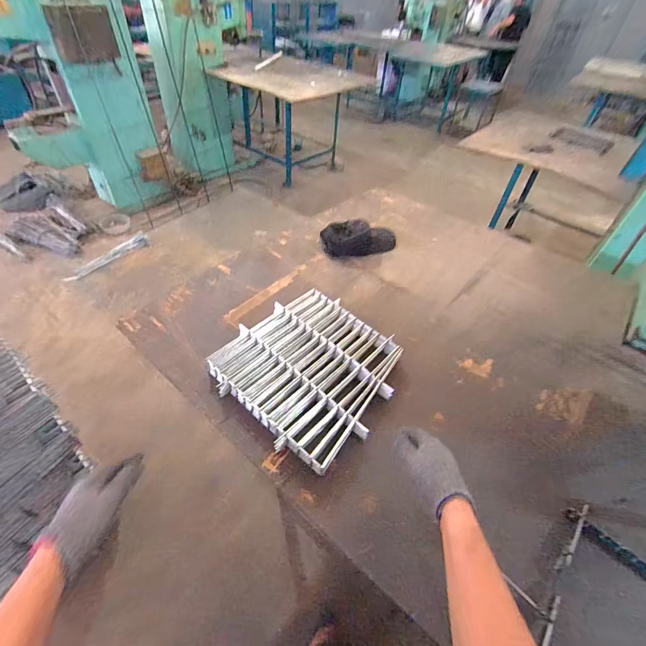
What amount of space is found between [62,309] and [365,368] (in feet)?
6.870

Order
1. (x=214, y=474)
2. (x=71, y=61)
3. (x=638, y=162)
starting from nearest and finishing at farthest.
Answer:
(x=214, y=474), (x=638, y=162), (x=71, y=61)

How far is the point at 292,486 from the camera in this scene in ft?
2.109

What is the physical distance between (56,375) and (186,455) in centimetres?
87.6

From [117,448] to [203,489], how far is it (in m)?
0.520

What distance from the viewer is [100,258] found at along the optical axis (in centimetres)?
237.8

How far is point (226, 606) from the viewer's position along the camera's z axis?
1233 mm

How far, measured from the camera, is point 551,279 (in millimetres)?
1131

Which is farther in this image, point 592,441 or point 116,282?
point 116,282

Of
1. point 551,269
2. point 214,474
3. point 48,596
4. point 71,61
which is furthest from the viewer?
point 71,61

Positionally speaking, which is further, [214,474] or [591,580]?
[214,474]

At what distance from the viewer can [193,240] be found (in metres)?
2.646

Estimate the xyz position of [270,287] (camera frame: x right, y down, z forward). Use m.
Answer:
(-0.154, -0.106, 1.016)

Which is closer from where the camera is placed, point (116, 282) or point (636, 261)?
point (636, 261)

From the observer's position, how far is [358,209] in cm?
136.9

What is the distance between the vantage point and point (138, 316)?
0.892 m

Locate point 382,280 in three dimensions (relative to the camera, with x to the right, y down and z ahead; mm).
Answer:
(184, -133, 1064)

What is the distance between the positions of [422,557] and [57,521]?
1.765 ft

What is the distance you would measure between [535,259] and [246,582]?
5.056 feet

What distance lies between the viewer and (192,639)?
3.865 feet

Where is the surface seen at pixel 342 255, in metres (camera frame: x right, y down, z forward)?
(0.064, -0.222, 1.125)

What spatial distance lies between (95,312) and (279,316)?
1697 millimetres

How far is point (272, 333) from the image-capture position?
832 mm
